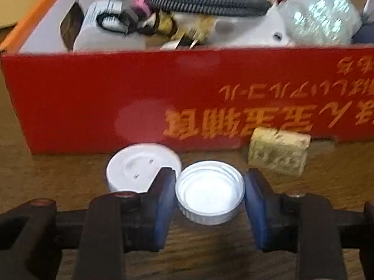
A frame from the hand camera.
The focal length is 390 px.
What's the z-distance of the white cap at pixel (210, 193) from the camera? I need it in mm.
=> It's roughly 148 millimeters from the lens.
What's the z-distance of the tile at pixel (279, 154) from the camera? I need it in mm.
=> It's roughly 208 millimeters from the lens.
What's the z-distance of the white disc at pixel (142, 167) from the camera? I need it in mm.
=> It's roughly 202 millimeters from the lens.
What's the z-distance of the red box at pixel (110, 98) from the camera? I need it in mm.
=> It's roughly 199 millimeters from the lens.
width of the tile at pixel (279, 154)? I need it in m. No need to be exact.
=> About 0.03 meters across.
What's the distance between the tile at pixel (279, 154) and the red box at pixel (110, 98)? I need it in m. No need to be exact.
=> 0.10 meters or so.
